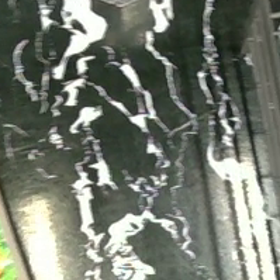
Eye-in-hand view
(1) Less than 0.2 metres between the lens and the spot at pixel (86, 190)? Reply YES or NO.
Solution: NO
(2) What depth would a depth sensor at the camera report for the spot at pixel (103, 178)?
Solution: Around 0.364 metres
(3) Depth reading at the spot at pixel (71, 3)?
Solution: Around 0.370 metres
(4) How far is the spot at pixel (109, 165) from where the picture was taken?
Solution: Around 0.365 metres
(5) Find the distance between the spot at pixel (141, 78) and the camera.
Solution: Around 0.369 metres
